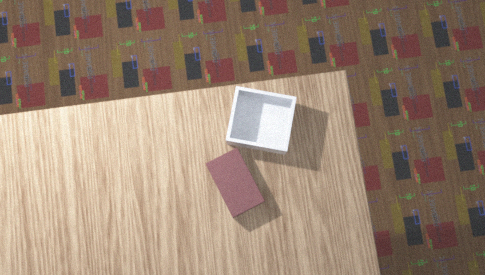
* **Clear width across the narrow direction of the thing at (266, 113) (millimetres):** 79 mm
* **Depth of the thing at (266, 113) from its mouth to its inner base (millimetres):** 36 mm
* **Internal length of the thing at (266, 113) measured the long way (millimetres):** 88 mm
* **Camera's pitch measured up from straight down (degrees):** 9 deg
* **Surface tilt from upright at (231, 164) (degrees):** 90 deg
